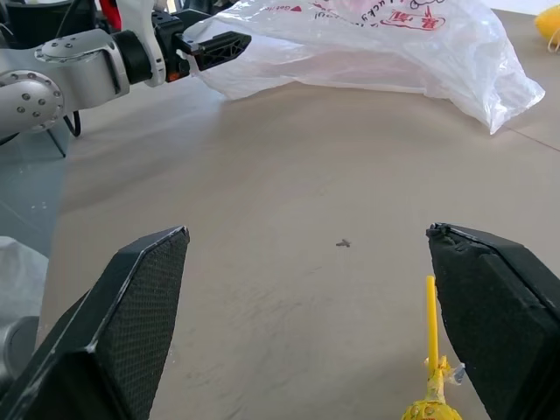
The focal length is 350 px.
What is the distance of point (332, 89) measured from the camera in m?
0.421

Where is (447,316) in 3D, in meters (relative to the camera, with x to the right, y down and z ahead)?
(0.044, 0.027, 0.085)

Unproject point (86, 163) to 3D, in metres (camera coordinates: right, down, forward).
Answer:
(-0.186, -0.044, 0.337)

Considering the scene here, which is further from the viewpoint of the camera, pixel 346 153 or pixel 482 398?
pixel 346 153

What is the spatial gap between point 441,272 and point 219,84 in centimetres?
35.1

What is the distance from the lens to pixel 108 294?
6.5cm

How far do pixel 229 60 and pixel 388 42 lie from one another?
0.159 meters

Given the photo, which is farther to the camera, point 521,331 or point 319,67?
point 319,67

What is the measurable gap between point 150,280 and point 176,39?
0.975ft

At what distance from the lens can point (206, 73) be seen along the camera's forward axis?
1.222ft

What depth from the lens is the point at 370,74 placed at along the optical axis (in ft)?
1.244

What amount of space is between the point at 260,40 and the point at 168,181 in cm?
18.7

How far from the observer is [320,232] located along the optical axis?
0.746 feet

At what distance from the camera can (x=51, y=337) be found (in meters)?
0.062

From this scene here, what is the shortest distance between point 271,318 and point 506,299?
13.0cm

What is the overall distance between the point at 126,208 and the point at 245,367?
170 millimetres

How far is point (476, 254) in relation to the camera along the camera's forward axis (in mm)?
75

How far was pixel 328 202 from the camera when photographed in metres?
0.251

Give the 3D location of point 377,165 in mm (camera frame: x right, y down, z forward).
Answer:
(85, -35, 283)

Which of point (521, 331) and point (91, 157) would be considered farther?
point (91, 157)

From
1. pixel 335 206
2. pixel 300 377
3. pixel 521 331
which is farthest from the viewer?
pixel 335 206

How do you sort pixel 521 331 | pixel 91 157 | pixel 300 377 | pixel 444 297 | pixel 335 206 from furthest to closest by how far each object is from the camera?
pixel 91 157, pixel 335 206, pixel 300 377, pixel 444 297, pixel 521 331

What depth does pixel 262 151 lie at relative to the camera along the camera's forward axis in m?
0.319
